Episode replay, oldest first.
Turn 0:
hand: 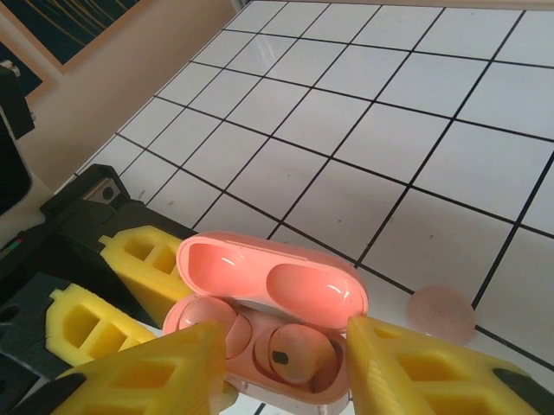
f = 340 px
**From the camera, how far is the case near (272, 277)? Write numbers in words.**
Ten centimetres.

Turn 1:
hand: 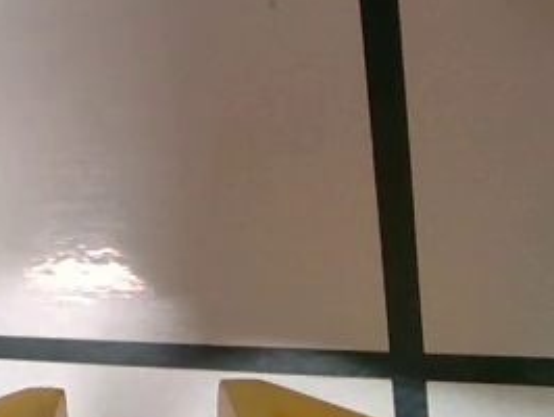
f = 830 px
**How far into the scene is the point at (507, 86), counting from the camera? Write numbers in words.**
Nine centimetres.

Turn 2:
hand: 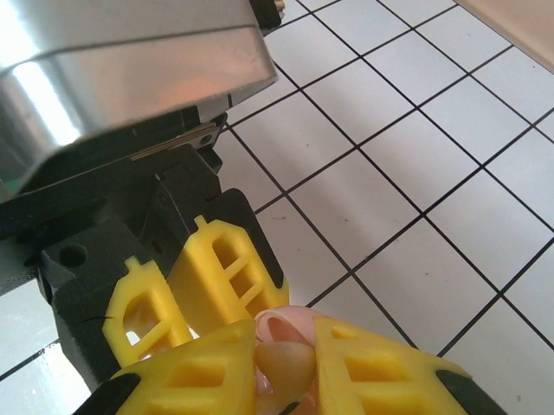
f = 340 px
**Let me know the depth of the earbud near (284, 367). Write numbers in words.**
Eight centimetres.

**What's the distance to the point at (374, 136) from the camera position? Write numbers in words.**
Thirty-eight centimetres.

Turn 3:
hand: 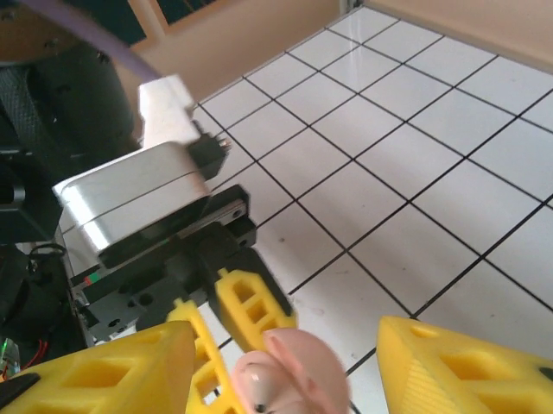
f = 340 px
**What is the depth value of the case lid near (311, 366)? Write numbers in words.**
Thirteen centimetres.

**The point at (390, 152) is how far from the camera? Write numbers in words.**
Forty-six centimetres.

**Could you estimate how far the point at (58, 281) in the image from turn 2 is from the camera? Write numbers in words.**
Nine centimetres.

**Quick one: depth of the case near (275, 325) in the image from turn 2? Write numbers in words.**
Ten centimetres.

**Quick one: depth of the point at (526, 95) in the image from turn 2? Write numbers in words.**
Forty-three centimetres.

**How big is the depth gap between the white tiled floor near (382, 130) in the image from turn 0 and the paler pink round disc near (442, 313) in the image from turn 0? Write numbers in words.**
Thirteen centimetres.

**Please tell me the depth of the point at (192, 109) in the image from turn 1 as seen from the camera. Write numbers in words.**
Ten centimetres.

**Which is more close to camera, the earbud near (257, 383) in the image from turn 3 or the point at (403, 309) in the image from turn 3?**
The earbud near (257, 383) in the image from turn 3.

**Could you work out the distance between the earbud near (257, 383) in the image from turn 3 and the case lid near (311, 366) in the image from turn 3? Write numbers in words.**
Two centimetres.

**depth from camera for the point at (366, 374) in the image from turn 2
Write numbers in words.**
Seven centimetres.

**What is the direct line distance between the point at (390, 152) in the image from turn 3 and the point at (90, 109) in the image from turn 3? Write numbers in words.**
Thirty-nine centimetres.

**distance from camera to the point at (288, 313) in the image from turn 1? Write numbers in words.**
Eleven centimetres.

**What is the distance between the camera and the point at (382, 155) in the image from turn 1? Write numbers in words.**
Nine centimetres.

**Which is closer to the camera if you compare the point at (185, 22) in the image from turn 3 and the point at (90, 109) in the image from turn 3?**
The point at (90, 109) in the image from turn 3.

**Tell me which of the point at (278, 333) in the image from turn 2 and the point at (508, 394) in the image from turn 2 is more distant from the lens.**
The point at (508, 394) in the image from turn 2.

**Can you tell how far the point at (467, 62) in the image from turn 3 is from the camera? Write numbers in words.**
Fifty-three centimetres.

